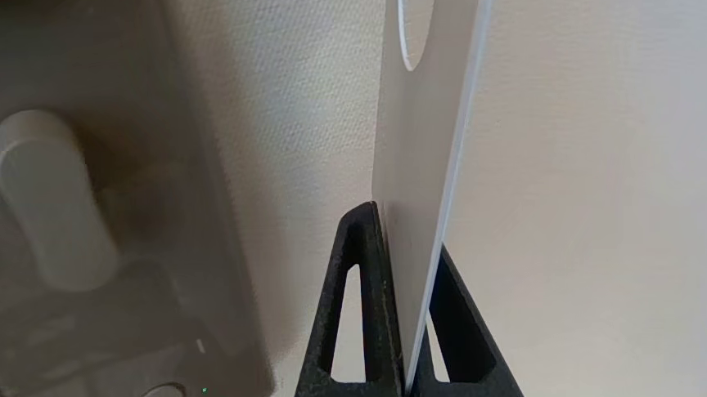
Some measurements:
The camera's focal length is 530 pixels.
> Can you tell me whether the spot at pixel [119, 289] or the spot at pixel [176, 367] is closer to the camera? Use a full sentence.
Comparing the spot at pixel [119, 289] with the spot at pixel [176, 367], the nearer to the camera is the spot at pixel [119, 289].
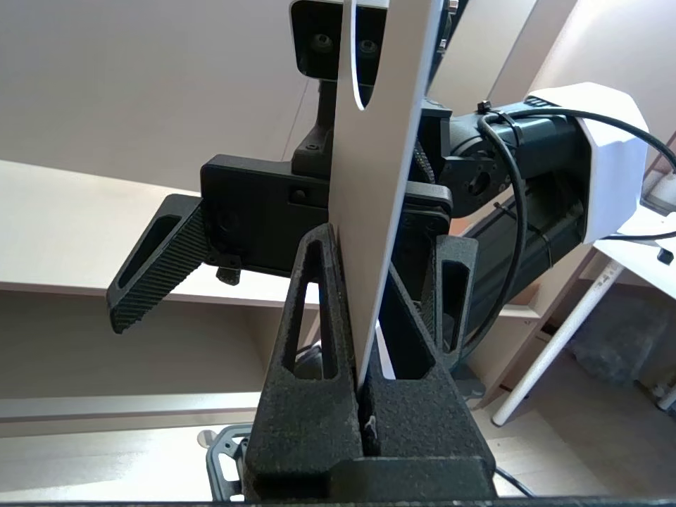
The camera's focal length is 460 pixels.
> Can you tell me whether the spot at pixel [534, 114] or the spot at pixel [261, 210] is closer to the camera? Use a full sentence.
Comparing the spot at pixel [534, 114] with the spot at pixel [261, 210], the nearer to the camera is the spot at pixel [261, 210].
